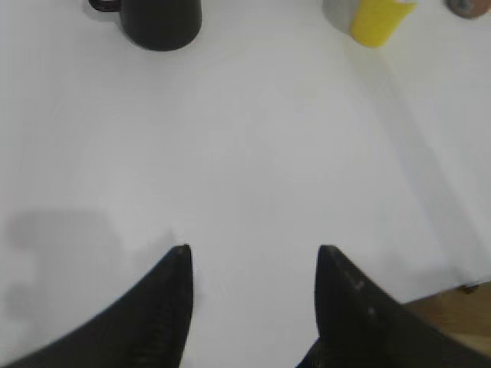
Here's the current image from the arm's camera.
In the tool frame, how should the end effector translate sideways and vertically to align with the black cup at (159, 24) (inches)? left by 3.7 in, then up by 2.9 in
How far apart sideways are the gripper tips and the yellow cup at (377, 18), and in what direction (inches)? right by 5.5 in
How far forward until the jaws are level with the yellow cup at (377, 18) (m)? 0.343 m
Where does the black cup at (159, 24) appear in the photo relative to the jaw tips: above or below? above
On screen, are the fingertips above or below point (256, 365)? above
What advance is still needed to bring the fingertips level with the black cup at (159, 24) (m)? 0.318 m
